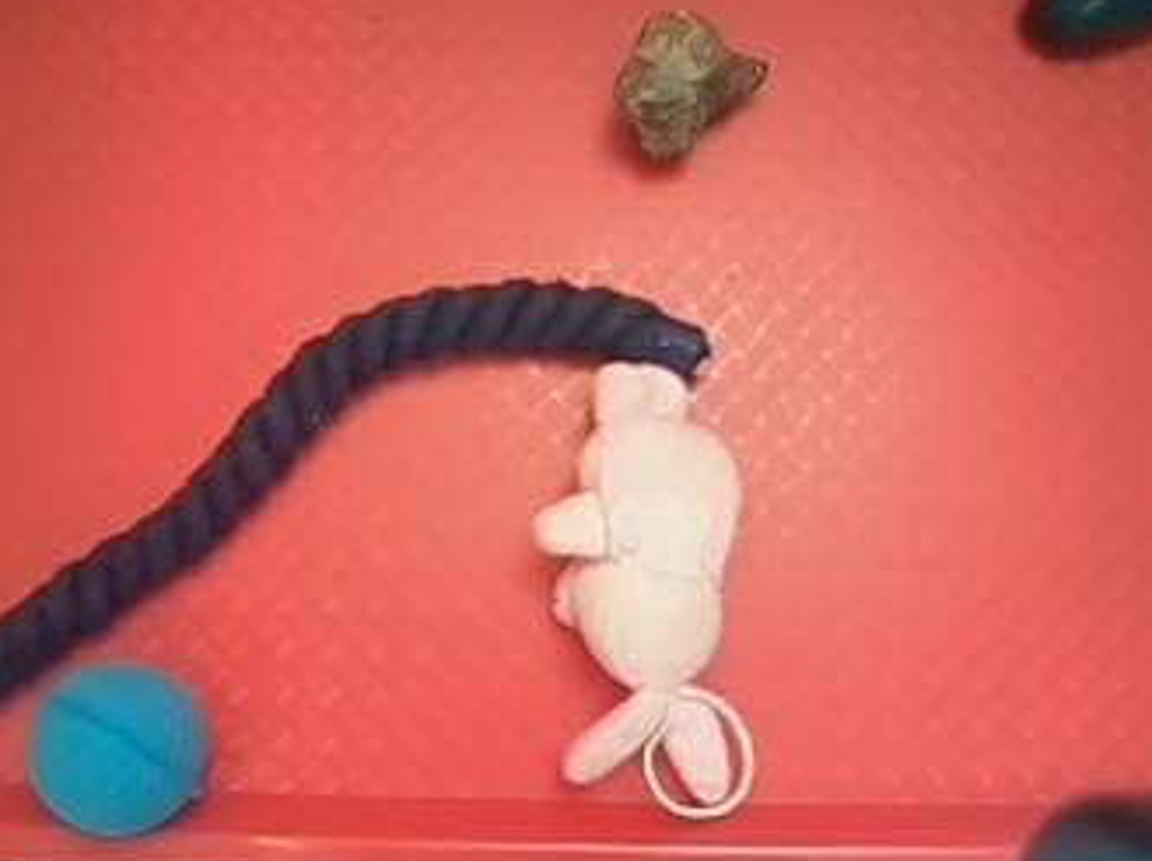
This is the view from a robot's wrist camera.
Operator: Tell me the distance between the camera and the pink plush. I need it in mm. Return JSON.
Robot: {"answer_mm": 269}
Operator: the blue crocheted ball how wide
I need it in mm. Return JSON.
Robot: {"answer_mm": 38}
